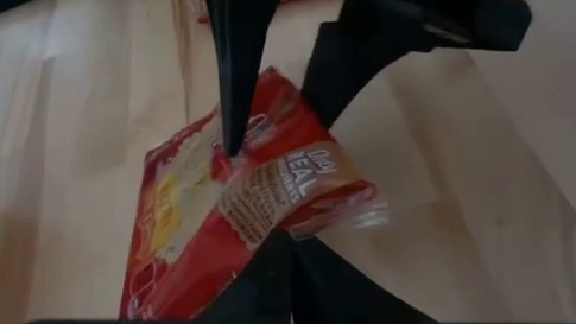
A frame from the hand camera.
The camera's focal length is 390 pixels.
Range to pixel <51, 39>? -> 14.5 in
Estimate the camera's range to pixel <45, 38>. -> 14.6 in
Can you tell how far pixel <451, 293> is from the camera? -> 6.8 in
What distance is there between pixel <402, 258> and pixel <197, 19>? -> 10.1 in
I'm trying to figure out if pixel <402, 258> or pixel <381, 163> is closer to the camera. Which? -> Pixel <402, 258>
Need depth of pixel <197, 19> from the camera. -> 12.9 in
